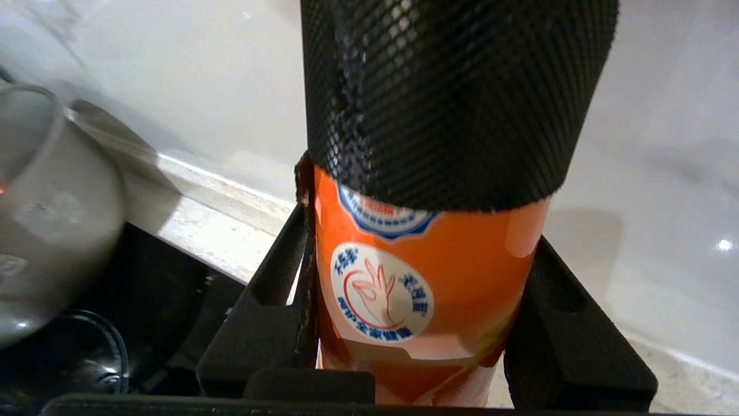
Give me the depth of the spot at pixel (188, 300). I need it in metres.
0.333 metres from the camera.
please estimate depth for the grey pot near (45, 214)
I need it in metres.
Close to 0.290 metres.
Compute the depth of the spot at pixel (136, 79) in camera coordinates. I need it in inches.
The camera is 12.2 inches from the spot at pixel (136, 79).
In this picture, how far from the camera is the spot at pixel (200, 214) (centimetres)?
Around 40.1 centimetres.
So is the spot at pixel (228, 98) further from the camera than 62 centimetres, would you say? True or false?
false
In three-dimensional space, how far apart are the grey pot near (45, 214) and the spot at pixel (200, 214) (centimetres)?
That's roughly 13.1 centimetres.
